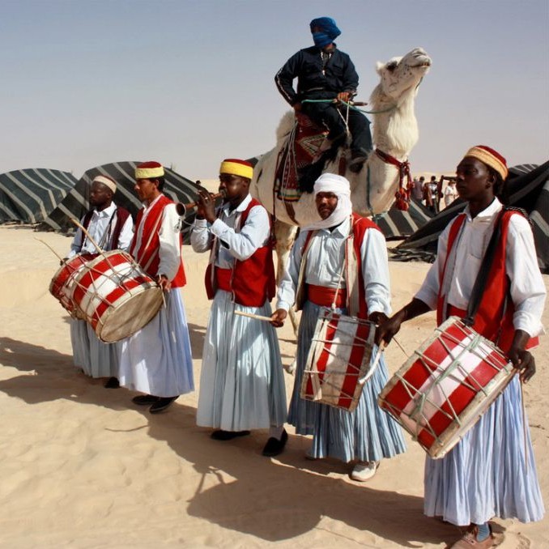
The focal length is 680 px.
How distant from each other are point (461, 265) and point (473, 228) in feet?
0.61

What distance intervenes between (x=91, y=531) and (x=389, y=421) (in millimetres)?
1818

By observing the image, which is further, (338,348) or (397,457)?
(397,457)

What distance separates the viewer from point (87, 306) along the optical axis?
4.70m

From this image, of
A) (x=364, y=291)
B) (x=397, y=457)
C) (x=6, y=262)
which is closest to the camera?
(x=364, y=291)

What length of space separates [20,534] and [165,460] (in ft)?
3.57

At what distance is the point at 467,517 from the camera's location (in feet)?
10.5

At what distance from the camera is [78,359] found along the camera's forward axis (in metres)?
6.11

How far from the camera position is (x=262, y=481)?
164 inches

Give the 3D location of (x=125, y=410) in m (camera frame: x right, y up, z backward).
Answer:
(-1.14, -1.05, -5.21)

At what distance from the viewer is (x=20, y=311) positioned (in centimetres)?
925

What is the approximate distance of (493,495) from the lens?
3221 mm

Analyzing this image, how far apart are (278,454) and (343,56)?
173 inches

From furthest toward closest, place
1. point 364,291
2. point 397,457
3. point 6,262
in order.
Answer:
point 6,262 → point 397,457 → point 364,291

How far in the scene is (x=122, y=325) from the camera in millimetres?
4875

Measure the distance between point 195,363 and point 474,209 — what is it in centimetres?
445

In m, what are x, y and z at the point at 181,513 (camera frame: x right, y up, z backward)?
(-0.51, -1.32, -3.74)

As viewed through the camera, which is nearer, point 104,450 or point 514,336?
point 514,336

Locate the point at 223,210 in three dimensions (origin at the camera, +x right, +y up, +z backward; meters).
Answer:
(-0.34, 0.43, -4.59)

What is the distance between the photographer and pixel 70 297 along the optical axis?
15.9ft

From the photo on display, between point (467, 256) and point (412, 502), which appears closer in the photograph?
point (467, 256)

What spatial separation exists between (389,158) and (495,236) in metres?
3.50

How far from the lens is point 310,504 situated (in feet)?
12.6
